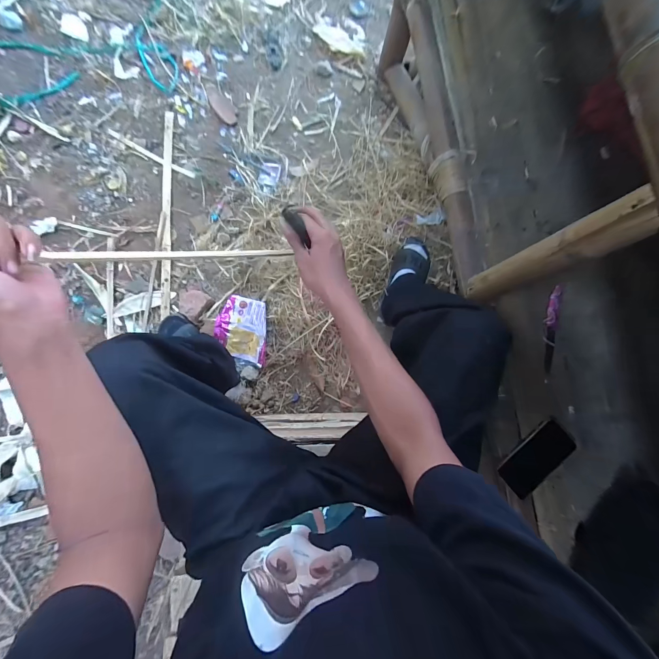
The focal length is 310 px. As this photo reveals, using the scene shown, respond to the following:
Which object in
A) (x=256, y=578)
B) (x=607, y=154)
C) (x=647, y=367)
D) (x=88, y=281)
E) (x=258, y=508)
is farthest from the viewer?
(x=88, y=281)

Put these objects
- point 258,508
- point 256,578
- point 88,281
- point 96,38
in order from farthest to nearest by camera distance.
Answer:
point 96,38 > point 88,281 > point 258,508 > point 256,578

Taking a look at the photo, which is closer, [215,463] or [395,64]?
[215,463]

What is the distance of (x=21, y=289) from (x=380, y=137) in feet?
3.36

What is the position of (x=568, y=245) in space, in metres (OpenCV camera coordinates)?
(0.333, -0.116, 0.429)

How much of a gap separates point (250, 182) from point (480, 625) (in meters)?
1.05

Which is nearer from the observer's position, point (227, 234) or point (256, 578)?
point (256, 578)

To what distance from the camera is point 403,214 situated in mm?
922

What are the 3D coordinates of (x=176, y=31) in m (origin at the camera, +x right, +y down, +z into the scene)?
(-0.473, -0.922, 0.990)

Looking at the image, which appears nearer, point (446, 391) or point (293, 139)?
point (446, 391)

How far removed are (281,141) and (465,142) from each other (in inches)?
22.12

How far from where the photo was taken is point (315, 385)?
0.90 meters

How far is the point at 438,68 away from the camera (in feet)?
2.39

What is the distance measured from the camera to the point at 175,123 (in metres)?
0.98

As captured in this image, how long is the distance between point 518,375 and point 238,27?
1316 mm

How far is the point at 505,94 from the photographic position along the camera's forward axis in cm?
70.5

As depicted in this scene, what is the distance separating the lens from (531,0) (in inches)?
29.06

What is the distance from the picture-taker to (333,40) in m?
1.02

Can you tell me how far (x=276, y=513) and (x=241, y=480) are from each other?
0.214 feet

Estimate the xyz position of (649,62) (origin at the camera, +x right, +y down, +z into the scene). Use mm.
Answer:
(320, -266, 308)

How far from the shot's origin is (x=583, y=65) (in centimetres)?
72.2

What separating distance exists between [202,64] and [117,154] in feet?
1.28

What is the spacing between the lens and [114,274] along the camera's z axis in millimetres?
900
